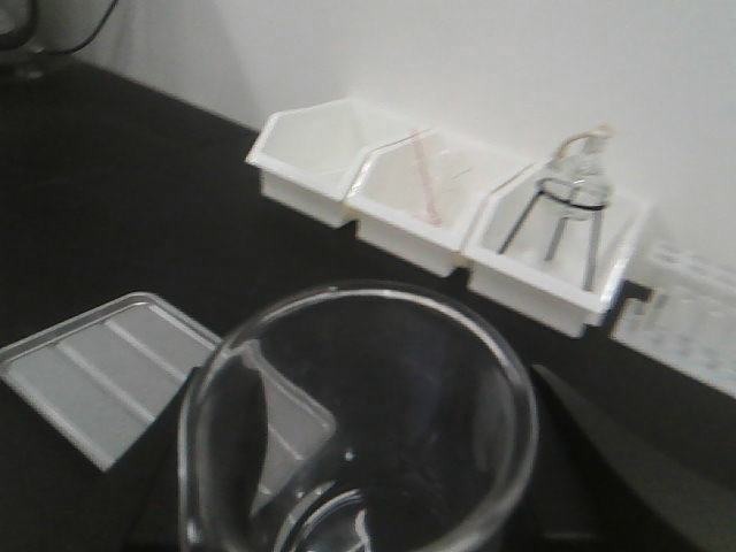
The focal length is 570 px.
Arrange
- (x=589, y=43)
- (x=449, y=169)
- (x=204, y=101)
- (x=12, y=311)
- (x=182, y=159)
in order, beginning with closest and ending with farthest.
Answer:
1. (x=12, y=311)
2. (x=589, y=43)
3. (x=449, y=169)
4. (x=182, y=159)
5. (x=204, y=101)

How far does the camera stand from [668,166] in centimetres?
72.6

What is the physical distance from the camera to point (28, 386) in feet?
1.434

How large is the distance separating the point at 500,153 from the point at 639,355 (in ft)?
1.119

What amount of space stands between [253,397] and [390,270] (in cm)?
58.5

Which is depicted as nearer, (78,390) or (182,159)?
(78,390)

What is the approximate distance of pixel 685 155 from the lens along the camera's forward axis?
71.2 centimetres

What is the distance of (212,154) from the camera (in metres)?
0.913

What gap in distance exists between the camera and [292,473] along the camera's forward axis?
120mm

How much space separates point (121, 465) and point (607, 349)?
0.635m

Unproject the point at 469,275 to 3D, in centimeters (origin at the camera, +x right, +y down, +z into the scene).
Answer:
(12.9, 2.1, 71.3)

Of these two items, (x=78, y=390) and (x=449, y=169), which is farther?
(x=449, y=169)

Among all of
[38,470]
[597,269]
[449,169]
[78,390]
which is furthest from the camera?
[449,169]

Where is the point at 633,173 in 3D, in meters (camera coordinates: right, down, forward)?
(0.349, -0.112, 0.750)

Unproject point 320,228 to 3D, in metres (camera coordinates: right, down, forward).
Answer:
(-0.062, -0.040, 0.754)

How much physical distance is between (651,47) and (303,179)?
17.96 inches

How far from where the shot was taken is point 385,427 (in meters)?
0.121

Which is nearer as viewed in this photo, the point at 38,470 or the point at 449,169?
the point at 38,470

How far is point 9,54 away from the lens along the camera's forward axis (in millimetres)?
1040

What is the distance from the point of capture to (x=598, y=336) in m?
0.656

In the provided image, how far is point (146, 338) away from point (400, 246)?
32.8cm

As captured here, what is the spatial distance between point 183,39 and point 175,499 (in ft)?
3.717

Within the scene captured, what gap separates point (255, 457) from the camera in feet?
0.352
